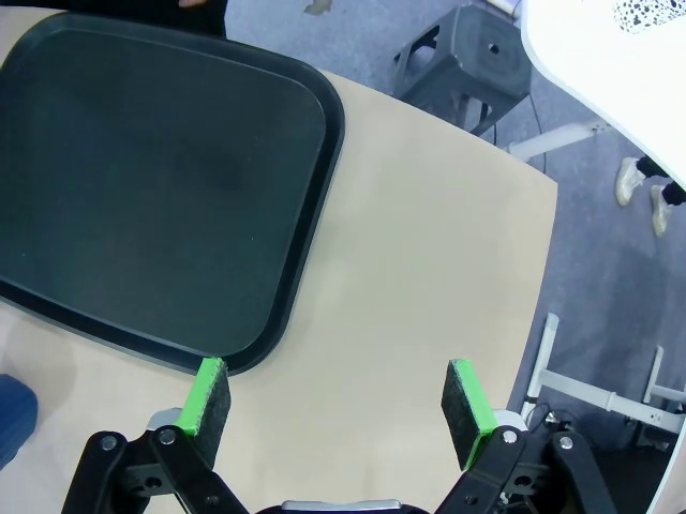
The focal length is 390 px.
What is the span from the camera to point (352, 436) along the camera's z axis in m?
0.32

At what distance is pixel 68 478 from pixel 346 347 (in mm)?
300

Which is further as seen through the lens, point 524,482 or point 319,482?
point 319,482

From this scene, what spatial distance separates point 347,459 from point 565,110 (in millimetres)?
1727

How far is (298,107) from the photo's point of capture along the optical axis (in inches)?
12.10

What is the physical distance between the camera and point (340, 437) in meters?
0.32

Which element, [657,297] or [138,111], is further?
[657,297]

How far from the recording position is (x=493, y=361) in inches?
14.12

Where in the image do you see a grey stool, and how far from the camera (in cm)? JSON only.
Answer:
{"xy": [471, 49], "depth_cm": 88.1}

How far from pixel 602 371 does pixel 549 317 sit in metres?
0.51

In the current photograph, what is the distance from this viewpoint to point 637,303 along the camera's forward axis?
1533mm

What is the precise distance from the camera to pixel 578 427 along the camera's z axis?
144.8 cm

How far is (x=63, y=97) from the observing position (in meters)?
0.26

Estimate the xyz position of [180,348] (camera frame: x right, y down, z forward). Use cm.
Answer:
(-13.0, 6.6, 28.7)

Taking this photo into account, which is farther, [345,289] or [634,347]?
[634,347]

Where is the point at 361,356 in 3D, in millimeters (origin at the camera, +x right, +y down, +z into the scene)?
(16, 78, 326)

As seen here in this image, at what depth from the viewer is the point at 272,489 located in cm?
30.7

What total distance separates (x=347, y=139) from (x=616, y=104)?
0.41 m

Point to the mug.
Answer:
(12, 419)
